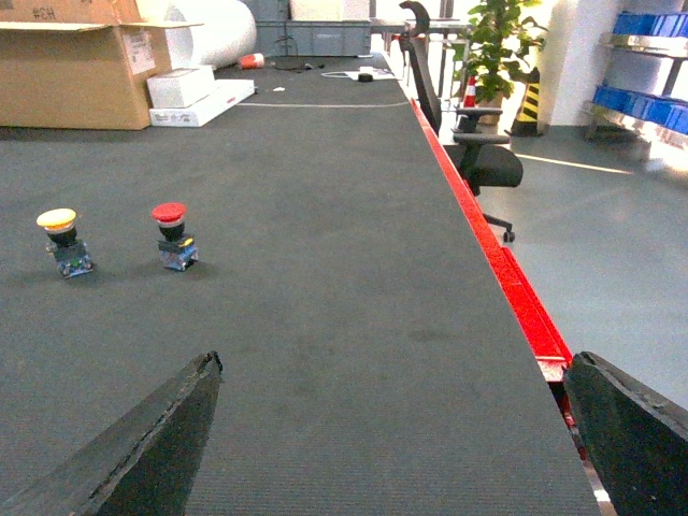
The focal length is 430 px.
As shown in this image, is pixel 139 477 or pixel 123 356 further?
pixel 123 356

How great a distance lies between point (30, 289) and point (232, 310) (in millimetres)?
251

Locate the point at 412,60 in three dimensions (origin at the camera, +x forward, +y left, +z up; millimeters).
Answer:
(1901, -270, 915)

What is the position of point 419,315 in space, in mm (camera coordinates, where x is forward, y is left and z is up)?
(478, -76, -53)

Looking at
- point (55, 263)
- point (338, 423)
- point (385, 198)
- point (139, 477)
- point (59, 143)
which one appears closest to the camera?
point (139, 477)

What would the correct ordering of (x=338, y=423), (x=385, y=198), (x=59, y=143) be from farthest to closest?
(x=59, y=143), (x=385, y=198), (x=338, y=423)

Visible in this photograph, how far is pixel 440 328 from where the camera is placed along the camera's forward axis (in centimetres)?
45.7

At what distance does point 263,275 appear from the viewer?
54.4 cm

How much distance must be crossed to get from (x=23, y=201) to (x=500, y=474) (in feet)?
2.783

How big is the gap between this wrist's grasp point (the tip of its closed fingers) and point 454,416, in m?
0.289

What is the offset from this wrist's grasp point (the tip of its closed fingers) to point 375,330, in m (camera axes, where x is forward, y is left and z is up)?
(0.353, -0.017, -0.043)

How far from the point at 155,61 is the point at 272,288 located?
1.024 meters

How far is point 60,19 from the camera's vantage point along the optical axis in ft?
3.468

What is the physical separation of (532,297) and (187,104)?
3.529 ft

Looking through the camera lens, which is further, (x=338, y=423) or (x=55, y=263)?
(x=55, y=263)

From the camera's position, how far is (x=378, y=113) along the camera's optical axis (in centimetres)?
137.1

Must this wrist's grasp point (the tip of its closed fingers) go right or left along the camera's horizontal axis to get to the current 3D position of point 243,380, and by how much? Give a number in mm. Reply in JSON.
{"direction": "left", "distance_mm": 107}

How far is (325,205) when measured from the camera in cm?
74.4

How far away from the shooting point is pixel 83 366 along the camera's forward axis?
0.405 meters

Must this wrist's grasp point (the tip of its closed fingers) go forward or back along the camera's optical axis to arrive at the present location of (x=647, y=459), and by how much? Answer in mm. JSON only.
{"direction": "back", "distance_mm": 23}

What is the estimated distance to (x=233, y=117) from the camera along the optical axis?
1299 mm

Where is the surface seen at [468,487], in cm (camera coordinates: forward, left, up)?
(30.9, -8.4, -15.8)

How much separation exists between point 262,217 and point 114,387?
0.374 metres

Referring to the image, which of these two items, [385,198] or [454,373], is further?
[385,198]

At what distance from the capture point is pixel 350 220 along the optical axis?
69.2cm

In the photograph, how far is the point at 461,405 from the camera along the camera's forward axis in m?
0.369

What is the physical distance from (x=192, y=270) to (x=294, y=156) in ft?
1.654
